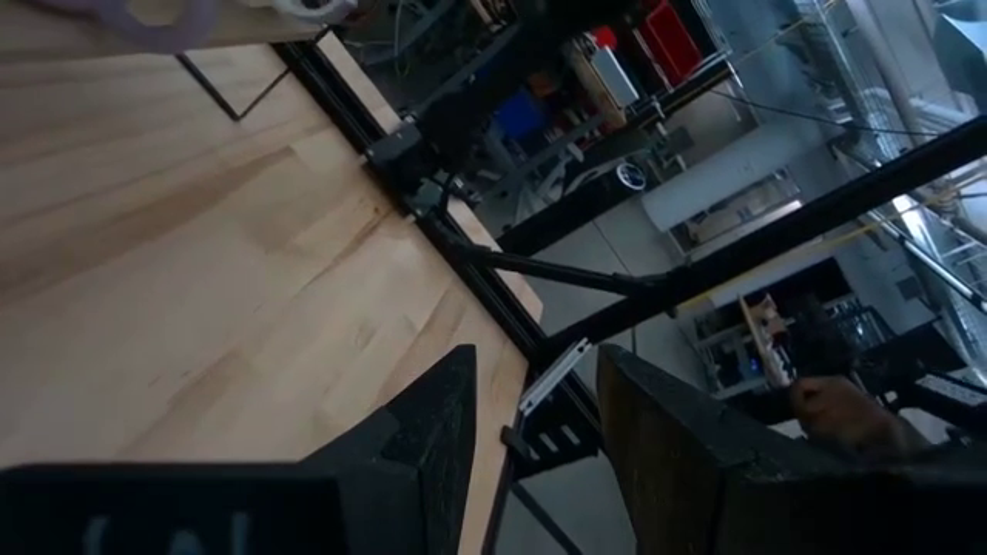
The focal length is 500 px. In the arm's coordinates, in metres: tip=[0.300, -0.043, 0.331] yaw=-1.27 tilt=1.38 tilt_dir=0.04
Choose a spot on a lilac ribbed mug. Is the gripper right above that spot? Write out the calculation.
Lilac ribbed mug: at (165, 39)
Where the gripper would land: below the picture
Offset right in the picture: about -0.132 m
Offset up in the picture: about 0.225 m
Picture right, in the arm's axes = (cos(yaw), sin(yaw)) = (cos(-1.27), sin(-1.27)) = (0.296, -0.955)
Picture up, in the arm's axes = (-sin(yaw), cos(yaw)) = (0.955, 0.296)
Move = offset right * picture right + offset up * picture up = -0.132 * (0.296, -0.955) + 0.225 * (0.955, 0.296) = (0.176, 0.193) m
New position = tip + move = (0.300, -0.043) + (0.176, 0.193) = (0.476, 0.150) m
Distance to move = sqrt(0.176^2 + 0.193^2) = 0.261 m
Lined up (within 0.02 m)? 0.261 >= 0.02, so no
